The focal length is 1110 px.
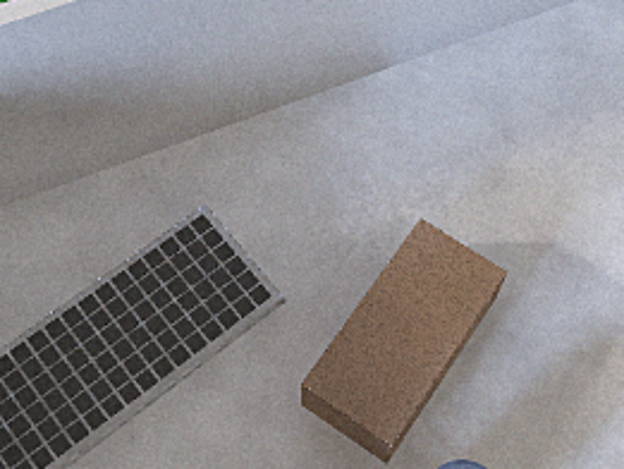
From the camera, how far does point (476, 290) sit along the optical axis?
40.01 inches

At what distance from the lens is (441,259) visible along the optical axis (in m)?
1.03

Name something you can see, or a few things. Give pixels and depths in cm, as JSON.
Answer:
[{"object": "keyboard", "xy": [84, 372], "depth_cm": 104.4}]

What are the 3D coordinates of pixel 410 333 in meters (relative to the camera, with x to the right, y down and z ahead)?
(0.088, 0.089, 1.000)

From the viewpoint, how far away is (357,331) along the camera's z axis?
3.285 ft

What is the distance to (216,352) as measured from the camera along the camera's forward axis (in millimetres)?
1061

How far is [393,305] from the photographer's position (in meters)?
1.01

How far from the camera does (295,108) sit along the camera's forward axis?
1174 millimetres

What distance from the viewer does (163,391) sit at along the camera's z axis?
104.2 centimetres

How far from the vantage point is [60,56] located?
945 millimetres
